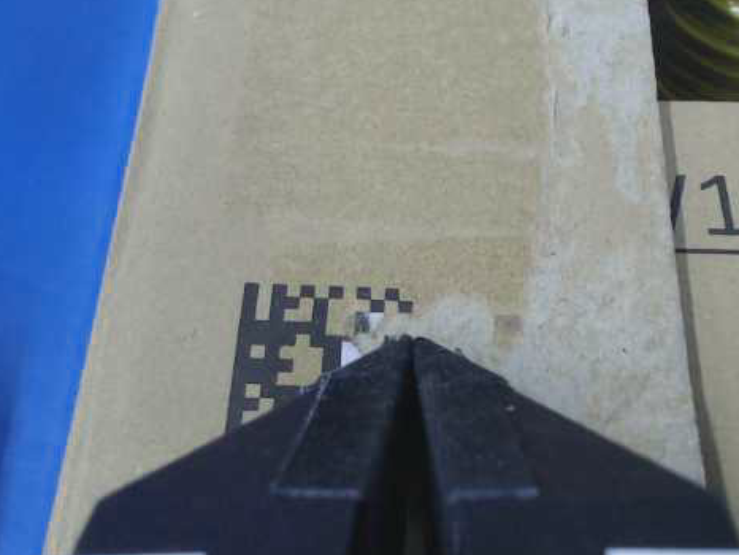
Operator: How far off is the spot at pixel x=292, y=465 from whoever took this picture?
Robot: I'd estimate 10.4 centimetres.
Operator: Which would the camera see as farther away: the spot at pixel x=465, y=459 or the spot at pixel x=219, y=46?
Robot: Farther: the spot at pixel x=219, y=46
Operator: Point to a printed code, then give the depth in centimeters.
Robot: x=287, y=357, 17.4 centimetres
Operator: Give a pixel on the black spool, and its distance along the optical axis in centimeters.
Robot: I don't see any black spool in this image.
